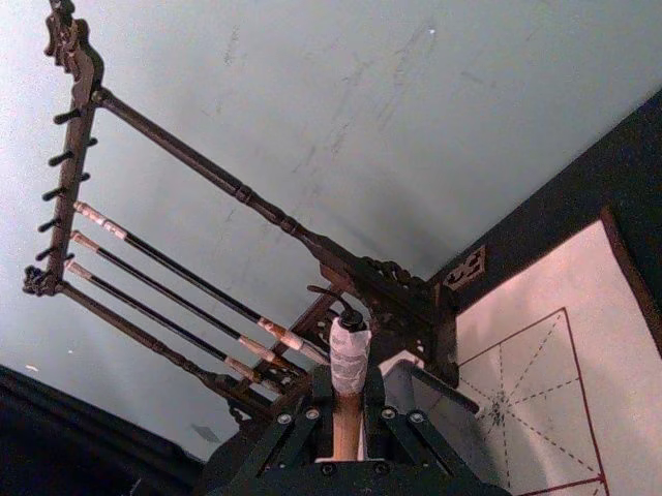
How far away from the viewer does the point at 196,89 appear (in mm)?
382

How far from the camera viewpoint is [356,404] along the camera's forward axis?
16.0 centimetres

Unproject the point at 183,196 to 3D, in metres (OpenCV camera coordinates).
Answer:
(-0.168, -0.060, 0.472)

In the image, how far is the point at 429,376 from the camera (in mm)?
245

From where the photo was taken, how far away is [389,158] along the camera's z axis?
37.2 centimetres

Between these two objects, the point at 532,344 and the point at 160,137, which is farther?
the point at 160,137

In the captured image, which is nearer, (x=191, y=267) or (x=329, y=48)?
(x=329, y=48)

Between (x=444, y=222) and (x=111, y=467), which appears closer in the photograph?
(x=444, y=222)

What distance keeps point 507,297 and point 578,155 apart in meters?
0.133

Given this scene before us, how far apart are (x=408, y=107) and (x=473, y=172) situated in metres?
0.081

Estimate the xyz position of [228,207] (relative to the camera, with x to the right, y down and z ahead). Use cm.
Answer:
(-11.4, -4.7, 46.4)

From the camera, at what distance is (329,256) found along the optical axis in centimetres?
30.8

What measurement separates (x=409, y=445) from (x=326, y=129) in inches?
11.69

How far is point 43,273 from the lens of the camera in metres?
0.420

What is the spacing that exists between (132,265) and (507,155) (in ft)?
1.622

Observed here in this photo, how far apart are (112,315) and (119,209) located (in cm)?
14.4

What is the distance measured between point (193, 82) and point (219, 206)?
13.8 cm

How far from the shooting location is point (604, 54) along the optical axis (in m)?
0.281

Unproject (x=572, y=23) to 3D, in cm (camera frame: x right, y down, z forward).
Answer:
(16.7, -15.4, 27.6)

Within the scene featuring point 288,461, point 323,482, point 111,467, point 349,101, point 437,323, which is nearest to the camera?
point 323,482

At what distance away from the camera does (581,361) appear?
8.28 inches

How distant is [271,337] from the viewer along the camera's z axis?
572 millimetres

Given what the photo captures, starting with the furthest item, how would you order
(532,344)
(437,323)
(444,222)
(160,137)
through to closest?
(444,222), (437,323), (160,137), (532,344)
